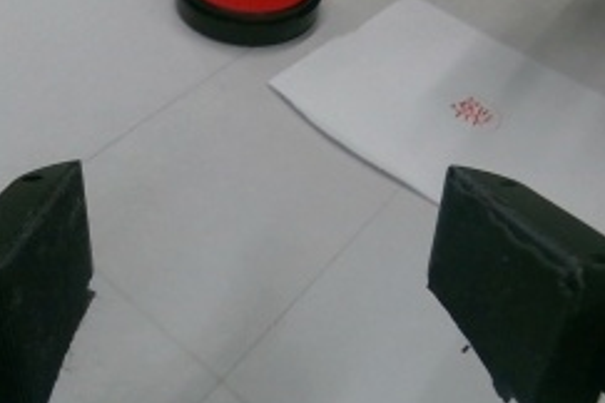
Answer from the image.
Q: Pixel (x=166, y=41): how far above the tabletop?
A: It's 0.0 centimeters up.
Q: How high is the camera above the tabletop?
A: It's 15.1 centimeters up.
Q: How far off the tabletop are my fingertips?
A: I'd estimate 6.4 centimeters.
